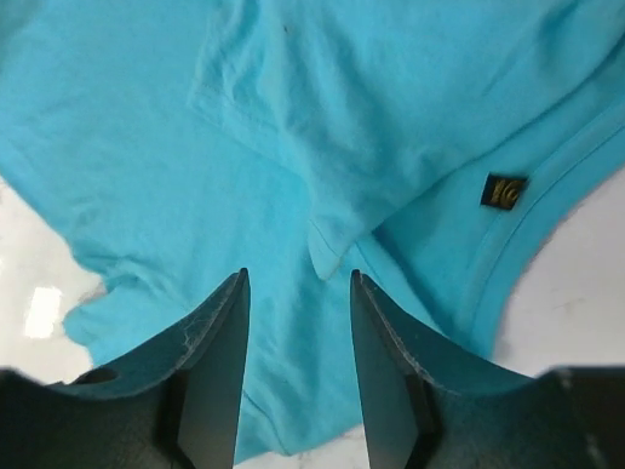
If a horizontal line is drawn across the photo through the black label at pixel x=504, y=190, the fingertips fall below it.
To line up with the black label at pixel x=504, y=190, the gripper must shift right.
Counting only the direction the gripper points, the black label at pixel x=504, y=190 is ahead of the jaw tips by 2.8 inches.
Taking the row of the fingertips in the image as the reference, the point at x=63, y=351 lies below it.
